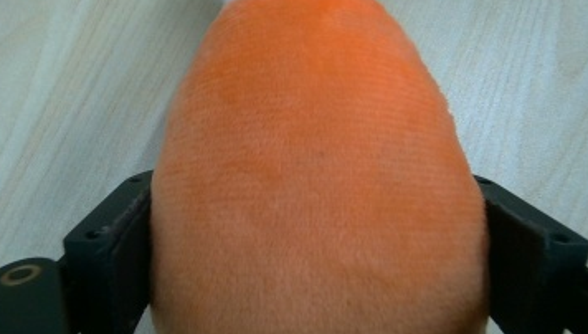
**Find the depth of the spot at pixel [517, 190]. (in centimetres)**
11.8 centimetres

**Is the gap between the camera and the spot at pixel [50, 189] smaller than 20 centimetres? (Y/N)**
Y

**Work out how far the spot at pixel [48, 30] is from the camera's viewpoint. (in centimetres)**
11.5 centimetres

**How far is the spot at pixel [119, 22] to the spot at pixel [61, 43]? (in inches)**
0.8 inches

